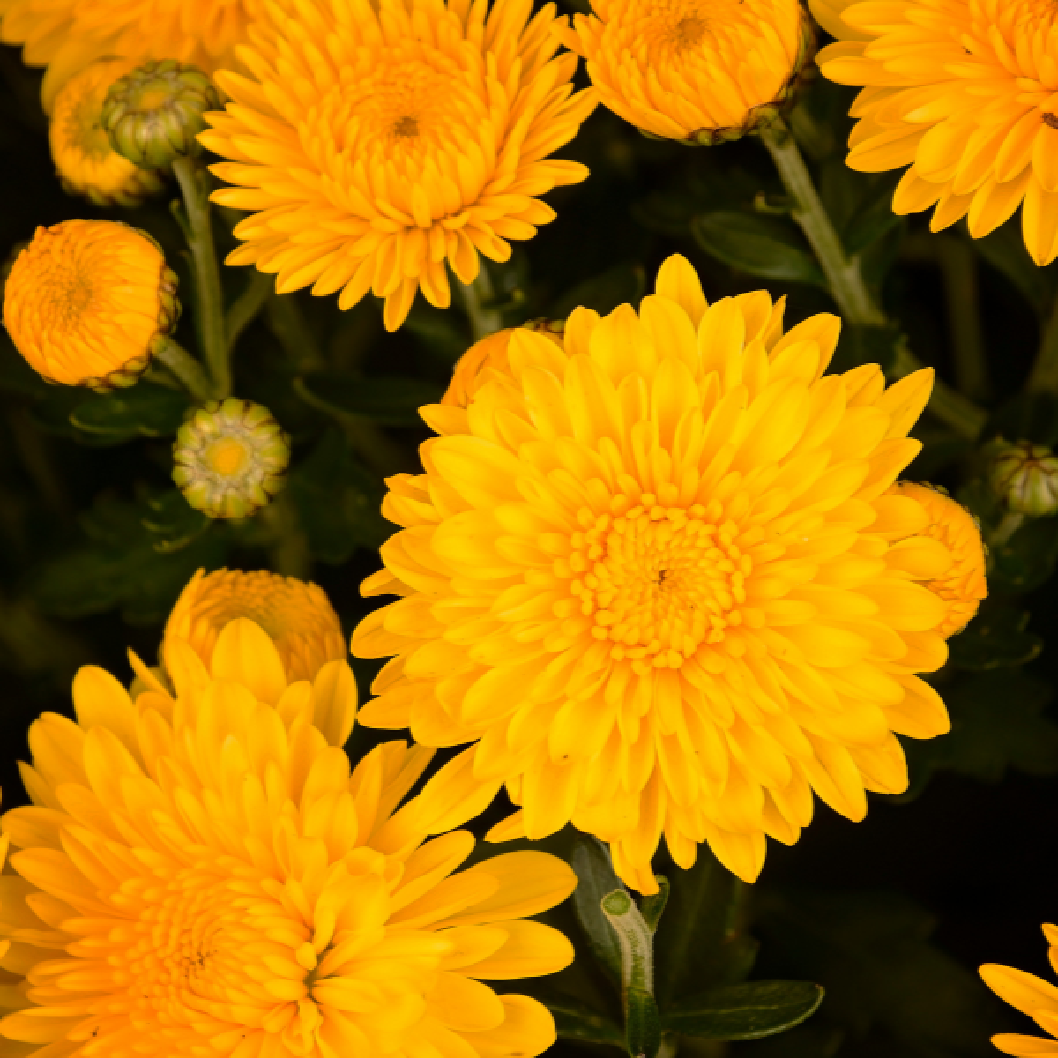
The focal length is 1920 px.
What's the depth to the flower center @ [660, 582] in meters?
0.203
Give me the depth of the green leaf @ [745, 1011]. Measure in meters.
0.216
What is the distance between the partially open flower @ [263, 607] and the green leaf @ [745, 1011], measured point to point in meters?
0.071
If I'm looking through this camera, how far away is the partially open flower @ [263, 607] in meters?
0.221
Please compute the straight-line distance between the flower center @ [660, 582] and the spot at pixel [351, 57]. Measure in meters.
0.072
Please tell me the depth of the spot at pixel [23, 171] as seen from the camera. Measure in meters.
0.297
how far the spot at pixel [99, 240] from the spot at pixel [838, 778]
Measure in meters.
0.103
